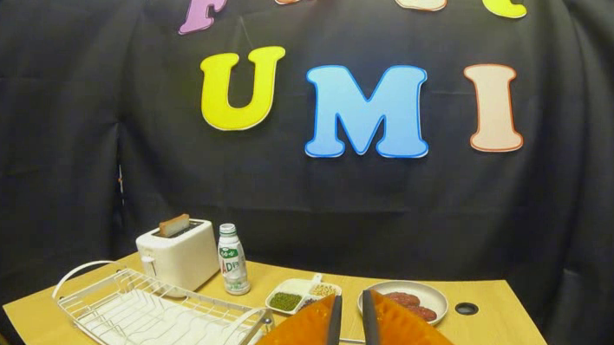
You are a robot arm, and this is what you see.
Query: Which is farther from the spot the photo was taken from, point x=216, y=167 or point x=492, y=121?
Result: Point x=216, y=167.
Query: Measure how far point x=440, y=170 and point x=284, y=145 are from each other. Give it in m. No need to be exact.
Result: 0.46 metres.
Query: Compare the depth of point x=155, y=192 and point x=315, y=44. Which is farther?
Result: Point x=155, y=192.
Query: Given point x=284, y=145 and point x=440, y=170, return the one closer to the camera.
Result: Point x=440, y=170.
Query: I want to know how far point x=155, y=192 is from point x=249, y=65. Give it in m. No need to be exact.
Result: 0.63 metres.
